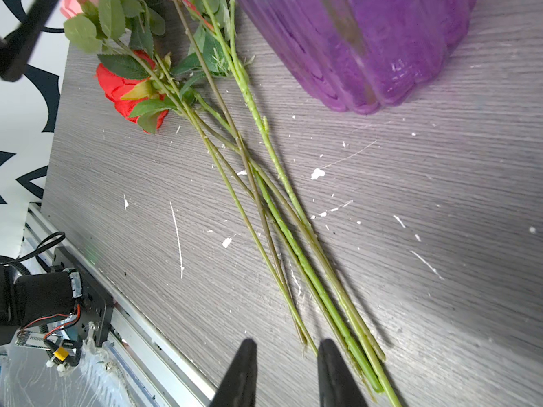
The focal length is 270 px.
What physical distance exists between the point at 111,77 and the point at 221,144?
14.1 centimetres

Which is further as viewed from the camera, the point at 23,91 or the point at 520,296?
the point at 23,91

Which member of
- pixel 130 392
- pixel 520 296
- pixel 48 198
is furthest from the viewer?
pixel 48 198

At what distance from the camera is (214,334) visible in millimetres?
257

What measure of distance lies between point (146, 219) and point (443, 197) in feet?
1.03

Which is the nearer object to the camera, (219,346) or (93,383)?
(219,346)

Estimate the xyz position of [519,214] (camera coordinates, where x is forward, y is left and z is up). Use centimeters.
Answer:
(13.0, -12.5, -0.5)

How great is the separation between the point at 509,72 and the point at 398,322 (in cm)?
14.4

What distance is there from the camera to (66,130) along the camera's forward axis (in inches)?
20.67

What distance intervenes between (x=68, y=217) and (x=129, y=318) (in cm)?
24.6

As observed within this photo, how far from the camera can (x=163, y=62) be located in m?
0.30

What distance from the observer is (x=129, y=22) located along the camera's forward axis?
296mm

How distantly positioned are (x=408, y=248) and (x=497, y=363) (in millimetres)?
65

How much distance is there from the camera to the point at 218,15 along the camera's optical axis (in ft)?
0.86

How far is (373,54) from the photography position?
0.12 meters

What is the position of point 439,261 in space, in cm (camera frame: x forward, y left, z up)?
(15.0, -9.6, -3.1)

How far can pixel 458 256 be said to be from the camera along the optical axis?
0.14m

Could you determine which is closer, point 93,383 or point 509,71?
point 509,71

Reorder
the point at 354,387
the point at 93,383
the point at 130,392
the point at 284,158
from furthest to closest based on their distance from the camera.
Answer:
the point at 93,383, the point at 130,392, the point at 284,158, the point at 354,387

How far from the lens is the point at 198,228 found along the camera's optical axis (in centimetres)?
28.1

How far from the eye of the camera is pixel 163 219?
0.32 meters

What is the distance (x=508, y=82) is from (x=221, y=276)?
0.793ft

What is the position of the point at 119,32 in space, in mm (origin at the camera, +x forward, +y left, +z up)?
(293, 157, 167)
